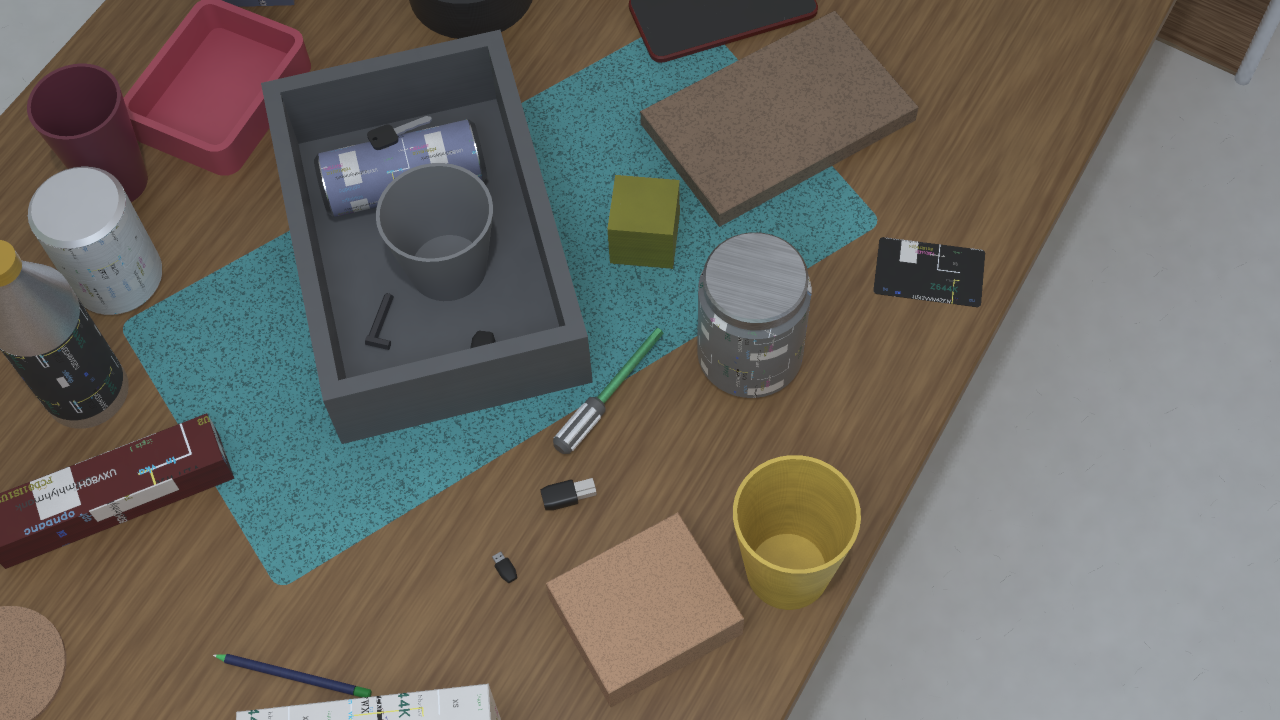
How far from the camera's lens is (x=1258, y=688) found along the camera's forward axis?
6.191ft

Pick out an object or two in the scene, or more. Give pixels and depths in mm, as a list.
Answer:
- card [929,272]: 1343 mm
- can [95,239]: 1250 mm

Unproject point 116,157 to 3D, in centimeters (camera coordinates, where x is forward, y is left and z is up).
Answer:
(133.3, 41.9, 16.2)

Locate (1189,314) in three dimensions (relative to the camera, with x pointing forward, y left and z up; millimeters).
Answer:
(2114, -698, 58)

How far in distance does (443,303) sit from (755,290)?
278 millimetres

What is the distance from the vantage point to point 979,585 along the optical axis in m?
1.952

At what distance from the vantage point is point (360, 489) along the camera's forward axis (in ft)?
4.155

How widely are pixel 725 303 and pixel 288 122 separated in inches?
16.33

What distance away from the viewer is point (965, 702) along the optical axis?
74.31 inches

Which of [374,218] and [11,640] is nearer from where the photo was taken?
[11,640]

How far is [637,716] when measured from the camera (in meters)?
1.180

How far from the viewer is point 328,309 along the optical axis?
4.259ft

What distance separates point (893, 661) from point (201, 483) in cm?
93.8

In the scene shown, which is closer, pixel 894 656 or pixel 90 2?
pixel 894 656

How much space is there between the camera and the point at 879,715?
1883 mm

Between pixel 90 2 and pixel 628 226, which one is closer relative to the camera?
pixel 628 226

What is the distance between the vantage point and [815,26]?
4.716ft

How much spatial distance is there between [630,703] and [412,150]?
18.79 inches
